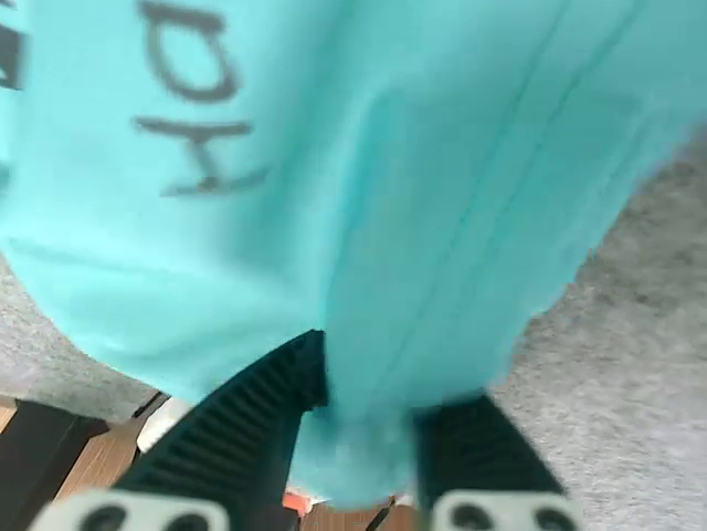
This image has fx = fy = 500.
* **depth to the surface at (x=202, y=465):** 86 millimetres
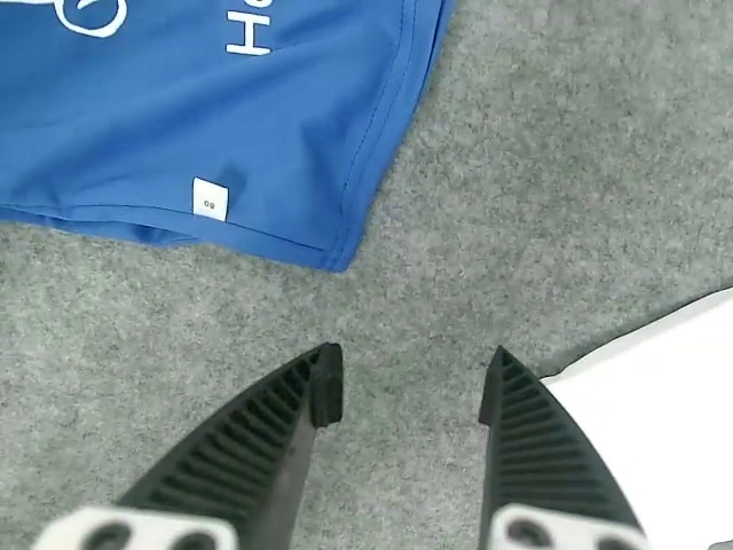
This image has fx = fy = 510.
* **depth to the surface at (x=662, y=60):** 272 millimetres
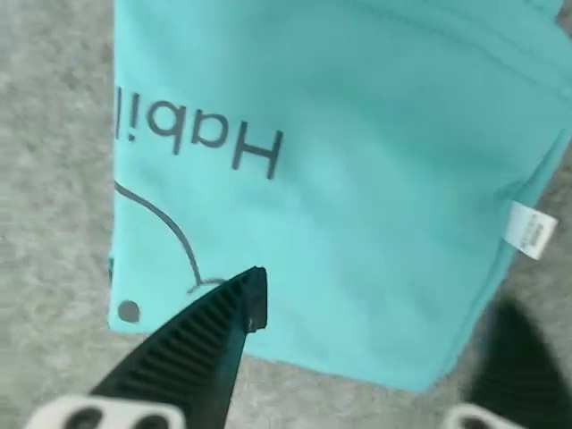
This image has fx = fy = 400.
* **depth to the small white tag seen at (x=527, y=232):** 164 millimetres
